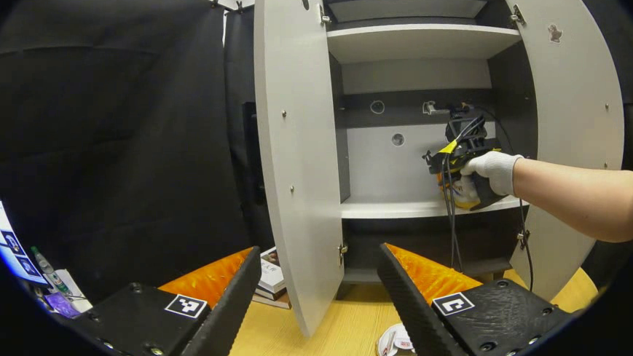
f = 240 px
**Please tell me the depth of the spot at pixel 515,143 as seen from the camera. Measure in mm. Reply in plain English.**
Around 429 millimetres.

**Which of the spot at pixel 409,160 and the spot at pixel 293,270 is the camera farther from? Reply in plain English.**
The spot at pixel 409,160 is more distant.

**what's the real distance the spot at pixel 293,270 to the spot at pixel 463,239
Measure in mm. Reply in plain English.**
538 millimetres or so.

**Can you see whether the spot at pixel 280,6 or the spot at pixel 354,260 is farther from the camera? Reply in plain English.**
The farther one is the spot at pixel 354,260.

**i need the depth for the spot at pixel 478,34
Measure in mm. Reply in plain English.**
The spot at pixel 478,34 sits about 312 millimetres away.

